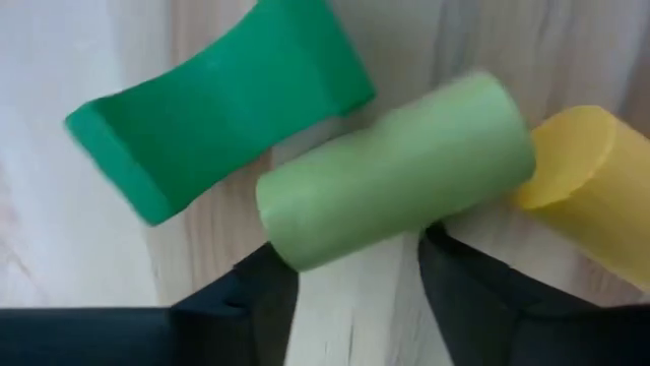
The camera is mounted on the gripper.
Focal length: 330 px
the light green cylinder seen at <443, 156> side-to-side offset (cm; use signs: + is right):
+1.6
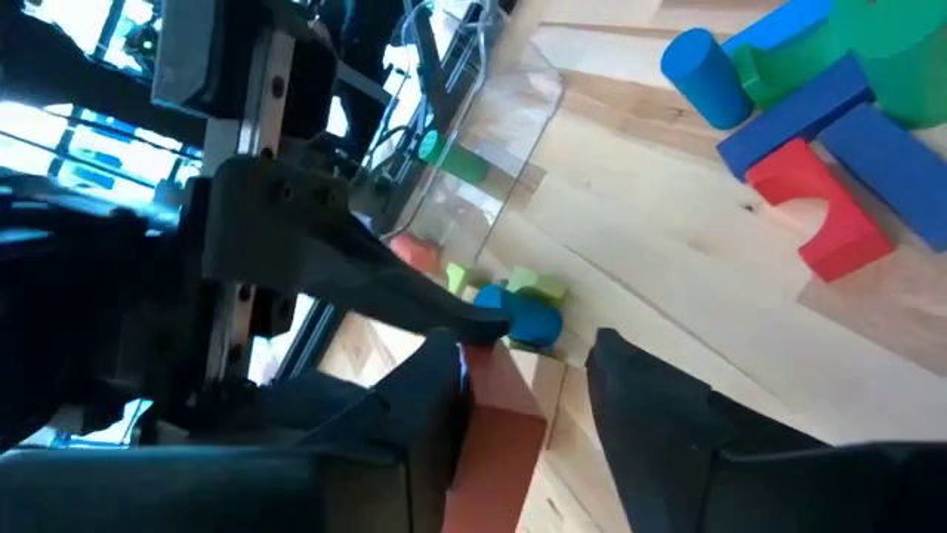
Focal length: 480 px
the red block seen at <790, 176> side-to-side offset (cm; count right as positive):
+14.0
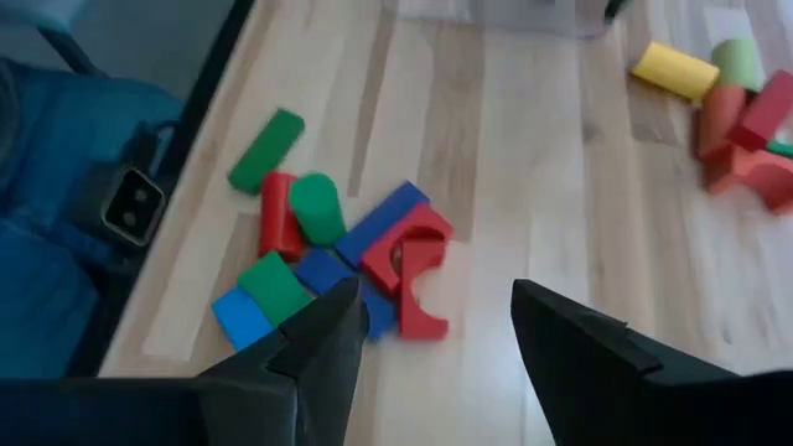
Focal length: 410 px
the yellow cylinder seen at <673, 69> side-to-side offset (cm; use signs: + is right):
+22.1
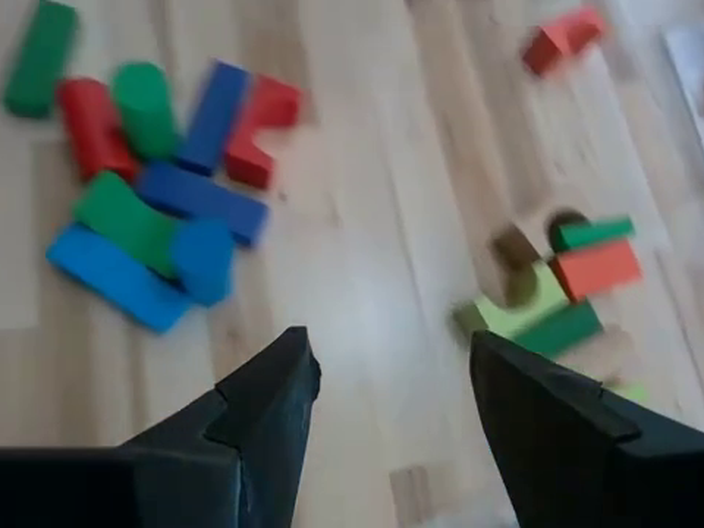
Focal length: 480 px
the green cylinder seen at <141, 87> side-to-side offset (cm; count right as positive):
-11.9
